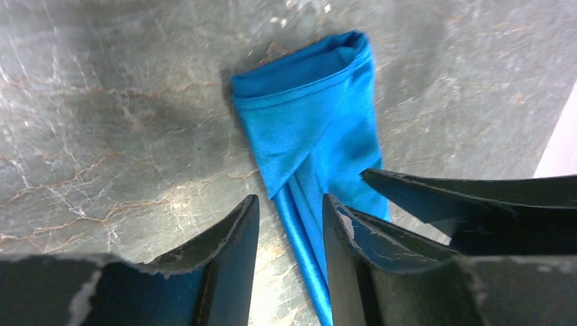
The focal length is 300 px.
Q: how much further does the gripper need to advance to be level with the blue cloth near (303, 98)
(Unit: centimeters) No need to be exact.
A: 4
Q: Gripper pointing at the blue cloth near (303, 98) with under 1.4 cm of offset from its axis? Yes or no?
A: no
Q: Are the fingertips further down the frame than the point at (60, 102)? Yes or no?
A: yes
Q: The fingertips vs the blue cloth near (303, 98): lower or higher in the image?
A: lower
